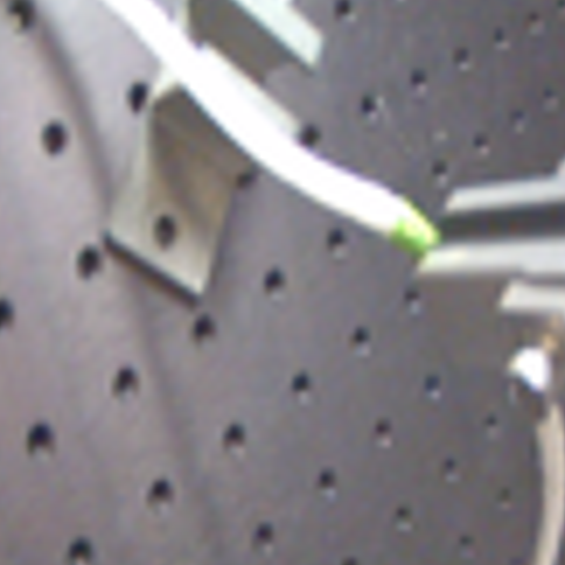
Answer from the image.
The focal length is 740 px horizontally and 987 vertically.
Along the camera's viewing axis, point (408, 24) is 24.2 cm out.
Along the camera's viewing axis, the fixture @ (184, 170) is 19.0 cm out.
Along the camera's viewing axis, point (303, 540) is 21.6 cm out.
Along the camera's viewing axis, point (142, 484) is 18.7 cm out.
Along the camera's viewing axis, point (275, 422) is 21.1 cm out.
Along the camera's viewing axis, point (491, 156) is 26.6 cm out.
From point (408, 24) to the fixture @ (184, 170) it is 9.6 cm.
